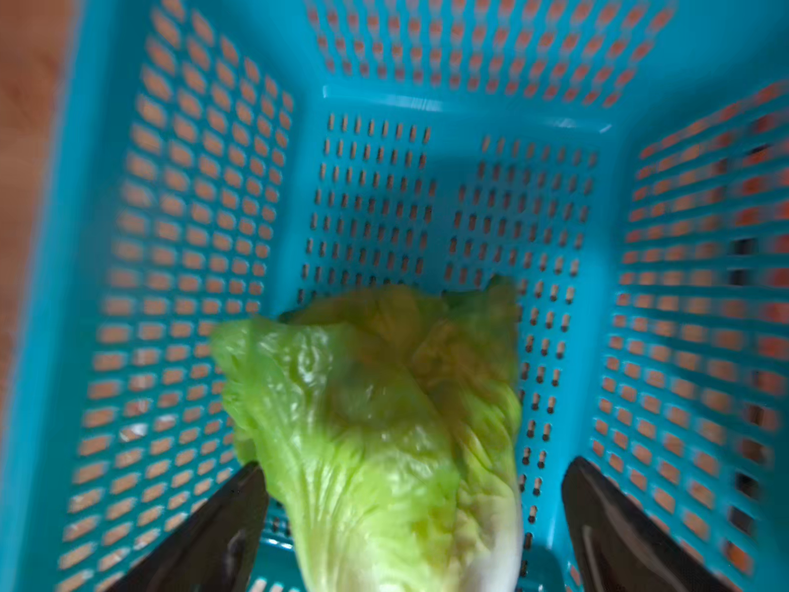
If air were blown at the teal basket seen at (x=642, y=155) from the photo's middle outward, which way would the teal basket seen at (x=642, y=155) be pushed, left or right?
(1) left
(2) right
(2) right
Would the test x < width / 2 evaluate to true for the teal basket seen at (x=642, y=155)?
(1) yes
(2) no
(2) no
